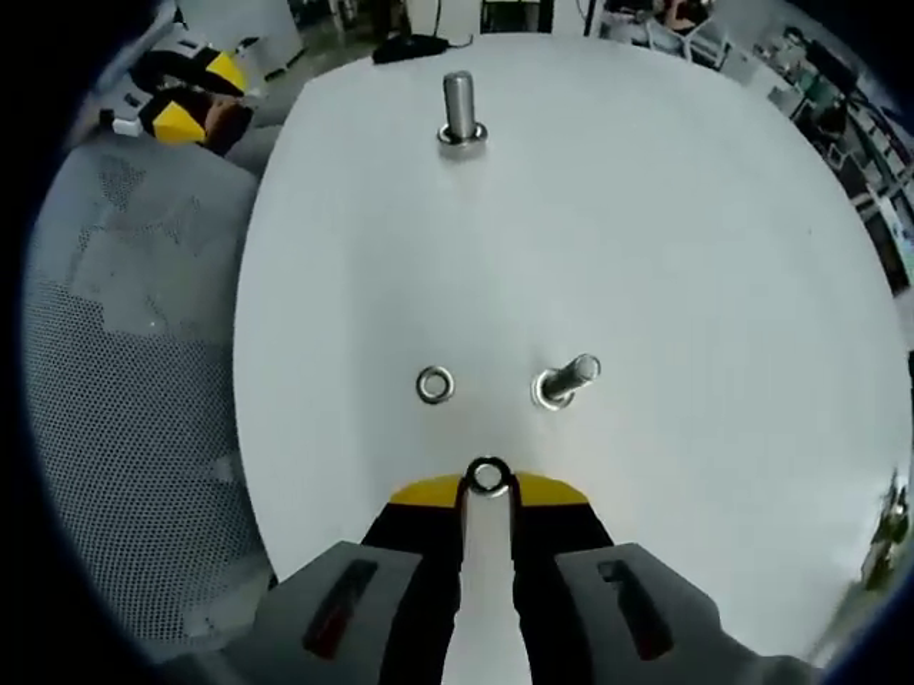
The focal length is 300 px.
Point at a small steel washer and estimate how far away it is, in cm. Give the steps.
Position in the image: (433, 371)
Edge pixels: (434, 366), (434, 404)
Size in the image = 404 - 366 = 38 px
Actual size ≈ 1.9 cm
Depth = focal length · actual size / size in the image = 300 · 1.9 / 38 = 15.0 cm
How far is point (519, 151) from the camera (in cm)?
19.4
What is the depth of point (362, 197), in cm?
18.8
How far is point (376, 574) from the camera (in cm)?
4.8
